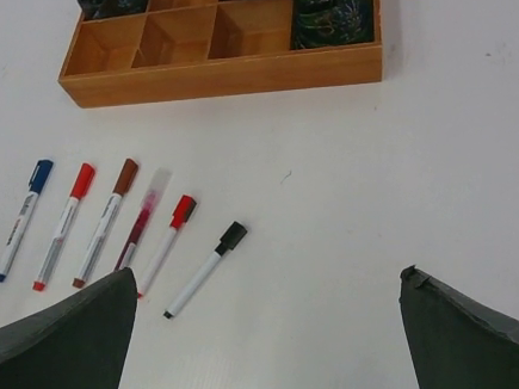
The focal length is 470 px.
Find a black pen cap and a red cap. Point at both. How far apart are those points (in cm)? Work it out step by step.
Black pen cap: at (233, 235), depth ≈ 41.6 cm
Red cap: at (85, 178), depth ≈ 48.4 cm
Gap across the image ≈ 17.0 cm
Depth gap = 48.4 - 41.6 = 6.8 cm
Straight-line distance = √(gap across the image² + depth gap²) = √(17.0² + 6.8²) = 18.3 cm
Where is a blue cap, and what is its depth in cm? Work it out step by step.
Position in the image: (42, 170)
Edge pixels: (33, 191), (46, 160)
Size in the image = √((46 - 33)² + (191 - 160)²) = 34 px
Real size ≈ 3.7 cm
Depth = focal length · real size / size in the image = 470 · 3.7 / 34 = 51.1 cm
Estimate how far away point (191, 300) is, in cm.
40.9
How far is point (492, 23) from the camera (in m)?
0.47
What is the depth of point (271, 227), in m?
0.42
